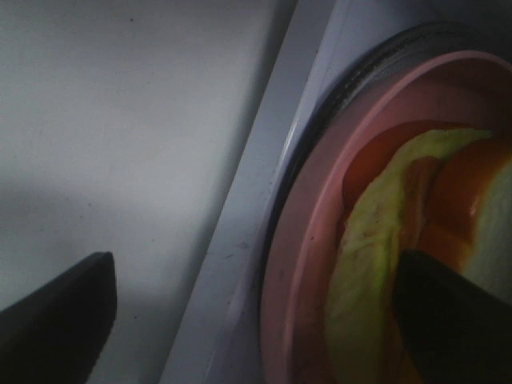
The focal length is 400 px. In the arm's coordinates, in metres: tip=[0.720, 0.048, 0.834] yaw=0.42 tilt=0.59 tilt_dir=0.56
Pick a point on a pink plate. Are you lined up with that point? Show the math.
Pink plate: at (462, 86)
Where the gripper would land: (153, 201)
Error right in the image ≈ 0.162 m
Error up in the image ≈ 0.051 m
Image right, in the arm's axes = (cos(yaw), sin(yaw)) = (cos(0.42), sin(0.42)) = (0.913, 0.408)
Image up, in the arm's axes = (-sin(yaw), cos(yaw)) = (-0.408, 0.913)
Move = error right × image right + error up × image up = 0.162 × (0.913, 0.408) + 0.051 × (-0.408, 0.913) = (0.127, 0.113) m
New position = tip + move = (0.720, 0.048) + (0.127, 0.113) = (0.847, 0.161) m
Distance to move = √(0.127² + 0.113²) = 0.170 m
Lined up (within 0.02 m)? 0.170 ≥ 0.02, so no
